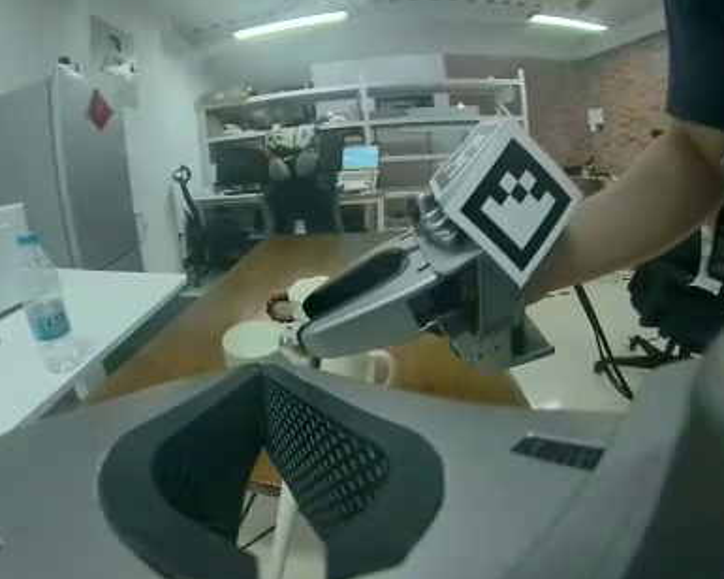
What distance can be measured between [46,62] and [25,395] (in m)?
1.832

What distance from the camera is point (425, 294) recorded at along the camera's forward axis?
0.617 ft

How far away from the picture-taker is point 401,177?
4.607 m

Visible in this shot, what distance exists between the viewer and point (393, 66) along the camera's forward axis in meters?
3.334

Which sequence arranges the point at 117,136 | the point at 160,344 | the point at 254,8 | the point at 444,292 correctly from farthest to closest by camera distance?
the point at 254,8 → the point at 117,136 → the point at 160,344 → the point at 444,292

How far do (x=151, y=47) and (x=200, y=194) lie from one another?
165.4 cm

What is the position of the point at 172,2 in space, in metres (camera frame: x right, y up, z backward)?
(-1.701, 2.883, -1.457)

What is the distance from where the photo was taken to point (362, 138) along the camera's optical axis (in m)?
3.052

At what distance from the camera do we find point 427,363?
18.78 inches

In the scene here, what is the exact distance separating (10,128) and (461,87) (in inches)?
161.12

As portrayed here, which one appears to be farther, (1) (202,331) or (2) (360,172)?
(2) (360,172)

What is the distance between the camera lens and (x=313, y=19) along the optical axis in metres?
1.988

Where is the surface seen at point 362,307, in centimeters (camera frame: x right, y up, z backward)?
(0.0, -1.2, -19.5)

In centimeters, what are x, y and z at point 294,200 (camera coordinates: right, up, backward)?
(-40.4, 55.1, -167.3)

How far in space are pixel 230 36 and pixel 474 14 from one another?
3.207 m

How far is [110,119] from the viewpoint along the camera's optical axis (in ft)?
2.541

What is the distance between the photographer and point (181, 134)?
7.358 feet

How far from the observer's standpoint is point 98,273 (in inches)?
24.47

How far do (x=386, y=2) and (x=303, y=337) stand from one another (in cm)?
410.2

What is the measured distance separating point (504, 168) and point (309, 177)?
162.0cm

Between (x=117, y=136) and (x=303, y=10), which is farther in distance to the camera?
(x=303, y=10)

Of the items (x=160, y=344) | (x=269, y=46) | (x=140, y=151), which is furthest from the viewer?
(x=269, y=46)

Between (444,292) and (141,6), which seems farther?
(141,6)
